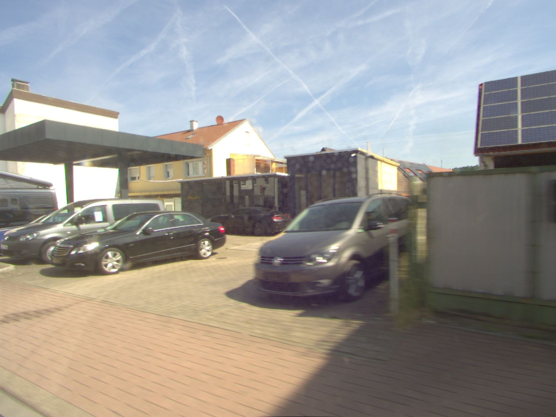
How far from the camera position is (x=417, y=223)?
157 inches

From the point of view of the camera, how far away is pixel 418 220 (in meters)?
3.96

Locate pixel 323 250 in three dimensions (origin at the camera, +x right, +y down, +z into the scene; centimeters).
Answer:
(76, 66, 558)

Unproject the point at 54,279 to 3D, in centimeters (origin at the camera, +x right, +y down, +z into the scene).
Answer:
(-493, 152, 782)

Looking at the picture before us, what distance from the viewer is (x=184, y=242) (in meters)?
10.8

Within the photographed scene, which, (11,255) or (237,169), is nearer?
(11,255)

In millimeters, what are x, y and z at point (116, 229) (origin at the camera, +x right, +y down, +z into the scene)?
(-4423, 561, 9632)

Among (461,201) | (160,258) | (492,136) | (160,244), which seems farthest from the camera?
(492,136)

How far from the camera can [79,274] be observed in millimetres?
8591

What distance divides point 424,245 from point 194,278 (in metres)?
5.41

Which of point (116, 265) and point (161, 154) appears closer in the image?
point (116, 265)

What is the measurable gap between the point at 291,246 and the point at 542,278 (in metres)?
3.16

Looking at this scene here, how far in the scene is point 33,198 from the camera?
22.3 m

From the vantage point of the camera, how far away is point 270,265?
523 centimetres

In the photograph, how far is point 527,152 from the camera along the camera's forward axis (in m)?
14.5

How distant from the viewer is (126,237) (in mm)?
9439

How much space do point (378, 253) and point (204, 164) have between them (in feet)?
80.3

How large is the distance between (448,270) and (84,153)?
1779 centimetres

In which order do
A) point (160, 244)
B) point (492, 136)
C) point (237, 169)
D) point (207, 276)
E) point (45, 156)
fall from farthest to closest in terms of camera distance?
point (237, 169) > point (45, 156) > point (492, 136) > point (160, 244) > point (207, 276)

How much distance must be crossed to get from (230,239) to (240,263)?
34.2 ft

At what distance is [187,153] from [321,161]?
7.22 m

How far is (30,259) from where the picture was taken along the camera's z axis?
10694 millimetres

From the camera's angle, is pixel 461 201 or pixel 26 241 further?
pixel 26 241
